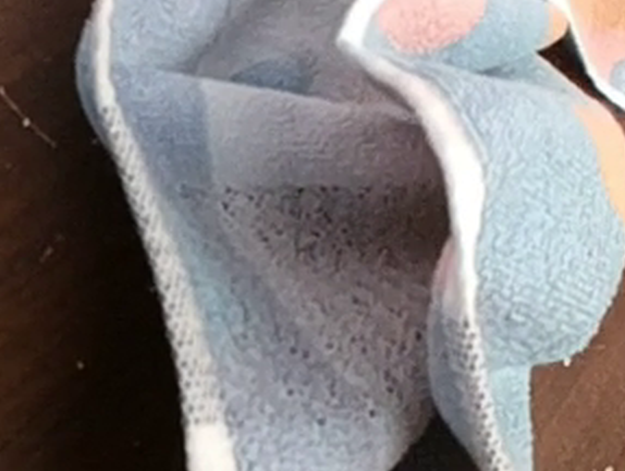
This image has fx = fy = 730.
Question: Looking at this photo, what's the depth of the surface at (580, 114)? (Unit: centimeters)
Answer: 14.0

Question: Pick the farther one: the surface at (467, 367) or the surface at (593, 190).
Answer: surface at (593, 190)

Question: how far apart the surface at (467, 367) and the surface at (599, 234)
(Unit: centimeters)
Answer: 4.7

